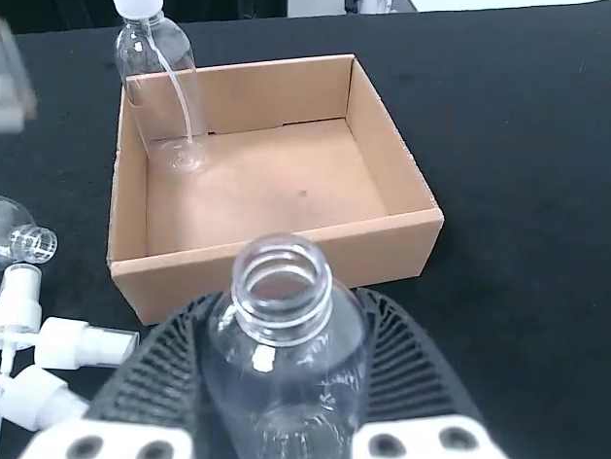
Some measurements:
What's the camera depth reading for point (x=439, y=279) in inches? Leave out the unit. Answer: 9.4
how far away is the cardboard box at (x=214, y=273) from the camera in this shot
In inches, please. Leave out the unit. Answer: 7.6
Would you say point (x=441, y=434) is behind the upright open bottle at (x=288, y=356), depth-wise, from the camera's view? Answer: No.
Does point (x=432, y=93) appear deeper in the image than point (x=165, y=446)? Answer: Yes.
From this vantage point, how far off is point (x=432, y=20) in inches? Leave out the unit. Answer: 14.8
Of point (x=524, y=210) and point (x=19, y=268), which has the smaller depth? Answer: point (x=19, y=268)
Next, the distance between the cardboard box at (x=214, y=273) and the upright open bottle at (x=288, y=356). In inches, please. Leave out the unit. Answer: 4.0
